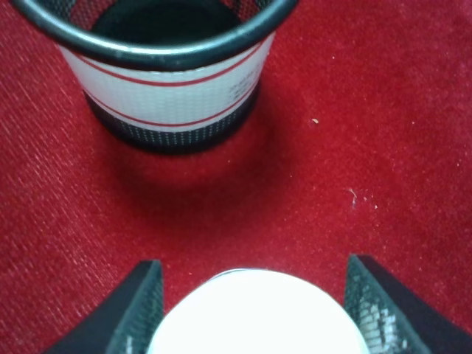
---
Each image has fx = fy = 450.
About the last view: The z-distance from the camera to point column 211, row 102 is 15.8 cm.
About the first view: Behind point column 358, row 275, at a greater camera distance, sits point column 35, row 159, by 9.1 cm.
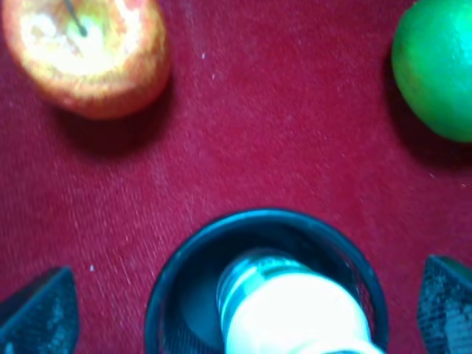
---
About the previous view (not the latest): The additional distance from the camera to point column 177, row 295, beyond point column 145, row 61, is 7.9 cm.
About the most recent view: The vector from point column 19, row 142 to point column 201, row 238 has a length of 13.1 cm.
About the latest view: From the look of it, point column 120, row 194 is 25.8 cm from the camera.
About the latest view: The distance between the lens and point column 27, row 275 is 25.3 cm.
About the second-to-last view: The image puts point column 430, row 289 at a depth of 20.4 cm.
